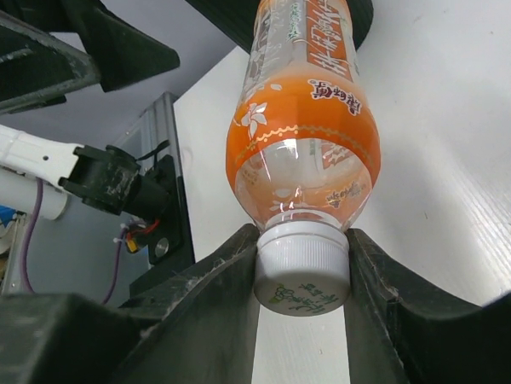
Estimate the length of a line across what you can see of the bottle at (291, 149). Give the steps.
Real size ≈ 5.9 cm
Opposite edges: (226, 149), (379, 149)
Size in pixels = 379 - 226 = 153 px
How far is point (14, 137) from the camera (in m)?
0.491
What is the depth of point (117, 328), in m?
0.041
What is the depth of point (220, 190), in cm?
55.7
